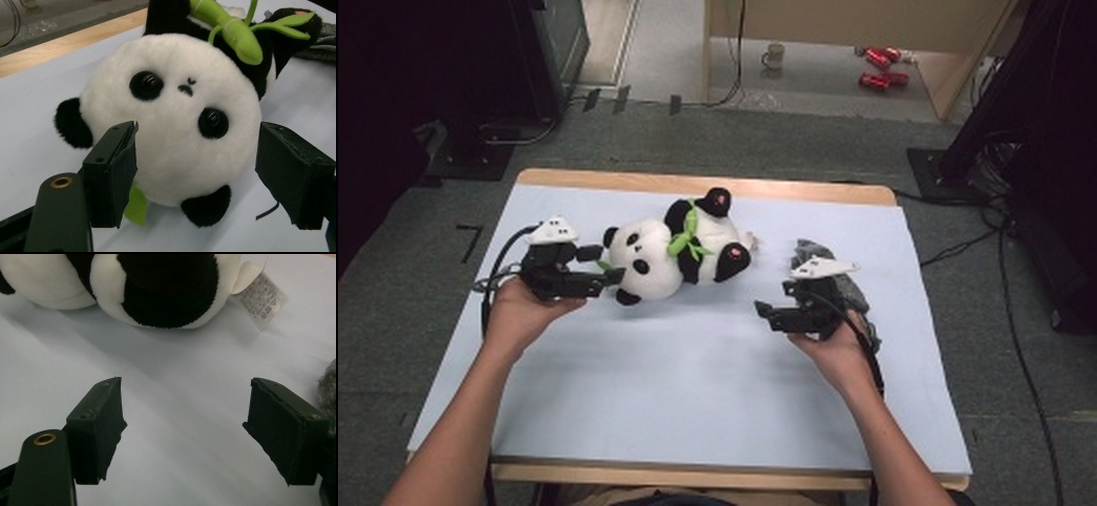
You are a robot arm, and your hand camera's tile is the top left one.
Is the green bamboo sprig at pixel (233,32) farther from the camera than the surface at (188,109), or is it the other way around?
green bamboo sprig at pixel (233,32)

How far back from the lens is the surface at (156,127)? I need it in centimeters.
13.8

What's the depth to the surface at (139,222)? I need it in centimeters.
16.5

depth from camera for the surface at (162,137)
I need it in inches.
5.4

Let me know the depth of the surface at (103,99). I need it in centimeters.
15.1

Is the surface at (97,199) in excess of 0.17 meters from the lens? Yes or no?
no

